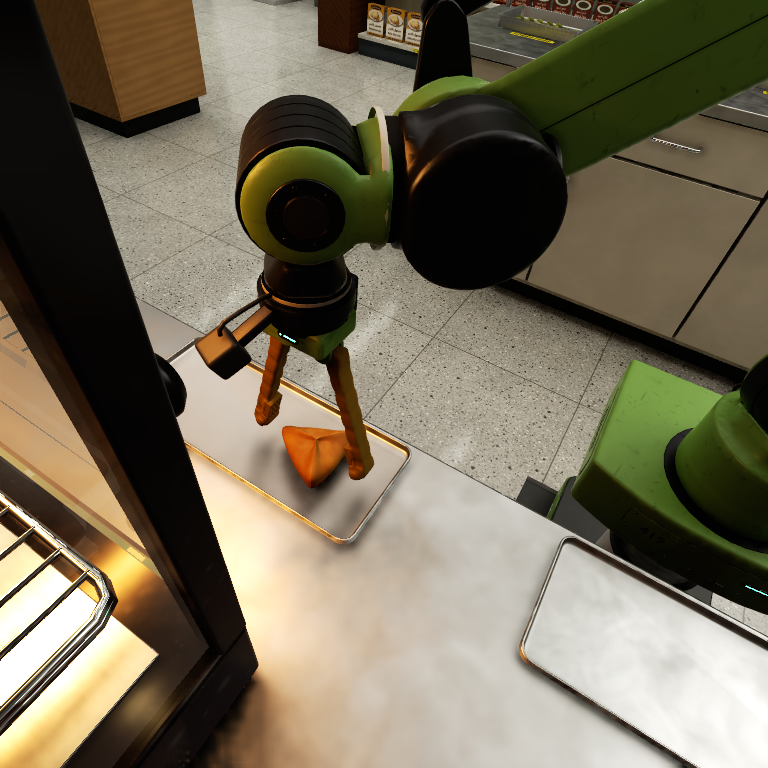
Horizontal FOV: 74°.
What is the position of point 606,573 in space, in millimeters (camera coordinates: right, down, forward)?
(200, 170, 458)

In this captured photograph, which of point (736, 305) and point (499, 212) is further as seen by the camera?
point (736, 305)

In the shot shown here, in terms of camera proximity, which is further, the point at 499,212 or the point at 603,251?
the point at 603,251

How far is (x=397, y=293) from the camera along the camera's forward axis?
2208 mm

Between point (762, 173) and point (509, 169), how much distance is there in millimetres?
1700

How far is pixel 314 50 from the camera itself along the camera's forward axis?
4561mm

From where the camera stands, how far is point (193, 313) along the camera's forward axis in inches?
79.14

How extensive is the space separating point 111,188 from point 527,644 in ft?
9.648

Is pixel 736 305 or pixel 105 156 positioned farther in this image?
pixel 105 156

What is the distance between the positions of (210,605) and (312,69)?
189.09 inches

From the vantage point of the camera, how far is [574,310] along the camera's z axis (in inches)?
85.87

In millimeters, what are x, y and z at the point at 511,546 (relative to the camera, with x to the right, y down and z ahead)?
(118, 150, 470)

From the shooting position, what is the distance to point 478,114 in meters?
0.270

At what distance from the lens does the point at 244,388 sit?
57.2cm

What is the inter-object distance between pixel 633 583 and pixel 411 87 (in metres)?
4.444

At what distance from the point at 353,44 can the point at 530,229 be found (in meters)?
5.198

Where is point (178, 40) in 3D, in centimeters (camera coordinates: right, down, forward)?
(-121.8, -203.6, 301.8)

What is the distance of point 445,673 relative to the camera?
0.393 metres

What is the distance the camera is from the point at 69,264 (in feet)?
0.363

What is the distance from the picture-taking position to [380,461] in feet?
1.706

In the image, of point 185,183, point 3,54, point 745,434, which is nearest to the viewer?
point 3,54

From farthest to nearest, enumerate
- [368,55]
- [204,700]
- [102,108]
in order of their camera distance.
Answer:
[368,55], [102,108], [204,700]

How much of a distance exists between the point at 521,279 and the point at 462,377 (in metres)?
0.576
